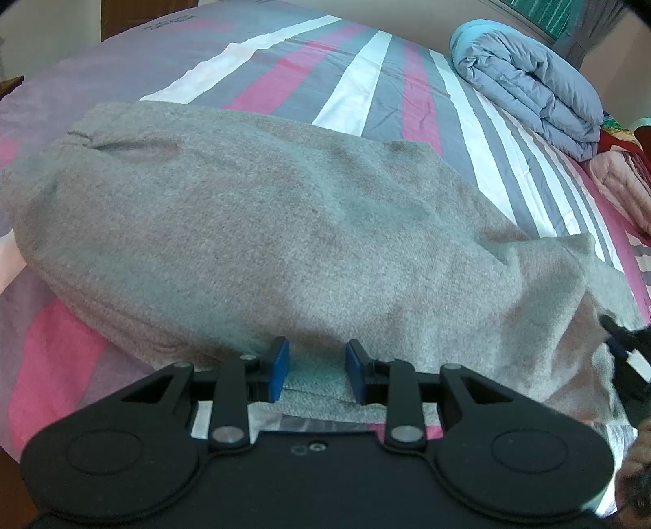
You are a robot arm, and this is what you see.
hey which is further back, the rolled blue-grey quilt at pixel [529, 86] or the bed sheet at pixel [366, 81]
rolled blue-grey quilt

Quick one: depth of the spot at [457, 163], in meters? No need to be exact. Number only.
0.33

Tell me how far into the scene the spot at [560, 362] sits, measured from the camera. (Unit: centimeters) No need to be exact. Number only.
17

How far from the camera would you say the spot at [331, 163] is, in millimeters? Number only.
229

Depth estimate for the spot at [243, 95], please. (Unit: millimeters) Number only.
301

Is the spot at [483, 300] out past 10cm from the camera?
Yes

